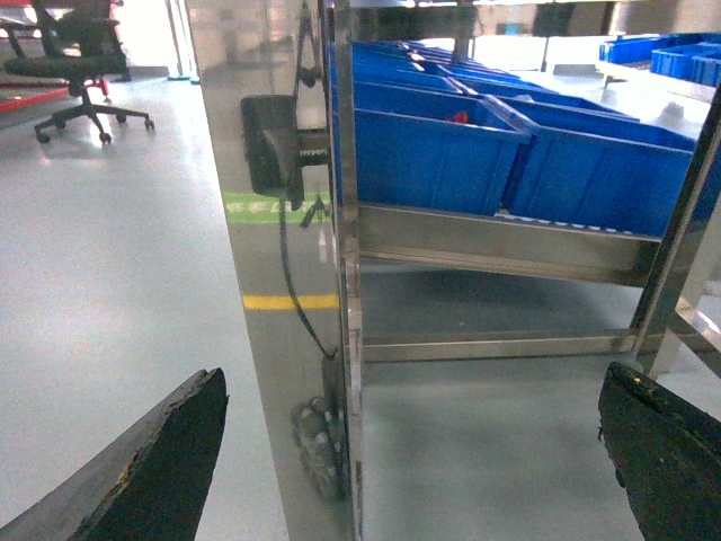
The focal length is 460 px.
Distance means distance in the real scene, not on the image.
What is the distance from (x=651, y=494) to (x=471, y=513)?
0.67 metres

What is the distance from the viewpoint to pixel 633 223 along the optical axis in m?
0.90

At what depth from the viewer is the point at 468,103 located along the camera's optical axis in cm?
107.1

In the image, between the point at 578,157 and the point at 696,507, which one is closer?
the point at 696,507

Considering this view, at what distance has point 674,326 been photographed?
77.8 cm

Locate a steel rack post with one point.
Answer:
[338,282]

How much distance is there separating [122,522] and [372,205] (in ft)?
2.47

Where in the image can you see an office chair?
[80, 67]

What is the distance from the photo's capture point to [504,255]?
2.813 feet

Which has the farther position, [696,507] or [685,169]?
[685,169]

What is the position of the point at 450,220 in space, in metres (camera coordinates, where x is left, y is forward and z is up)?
(-0.144, 0.809, 0.107)

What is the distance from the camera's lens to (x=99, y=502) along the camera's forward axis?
0.207 feet

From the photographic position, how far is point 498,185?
0.83m

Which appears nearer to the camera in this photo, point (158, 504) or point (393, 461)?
point (158, 504)

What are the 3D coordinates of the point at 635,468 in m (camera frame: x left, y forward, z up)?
(-0.053, 0.088, -0.038)

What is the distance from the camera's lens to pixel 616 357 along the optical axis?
3.195 feet

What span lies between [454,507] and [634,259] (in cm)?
58.3

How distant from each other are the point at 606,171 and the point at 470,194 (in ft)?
0.85

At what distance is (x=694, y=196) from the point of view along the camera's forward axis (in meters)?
0.73
